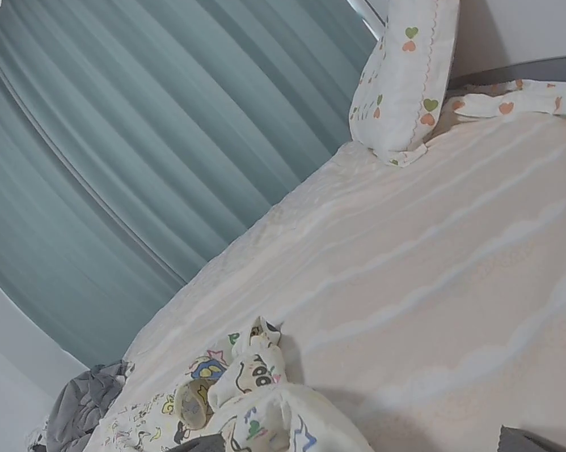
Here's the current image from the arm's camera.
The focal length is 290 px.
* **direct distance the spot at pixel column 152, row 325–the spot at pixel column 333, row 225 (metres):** 1.260
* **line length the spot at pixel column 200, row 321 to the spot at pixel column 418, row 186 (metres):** 0.491
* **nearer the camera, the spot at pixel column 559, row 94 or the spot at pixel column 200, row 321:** spot at pixel column 559, row 94
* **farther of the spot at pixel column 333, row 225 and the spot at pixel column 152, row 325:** spot at pixel column 152, row 325
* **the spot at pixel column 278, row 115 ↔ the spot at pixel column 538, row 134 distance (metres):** 1.331
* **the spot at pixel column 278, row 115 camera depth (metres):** 1.461
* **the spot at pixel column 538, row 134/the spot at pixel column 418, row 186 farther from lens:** spot at pixel column 418, row 186
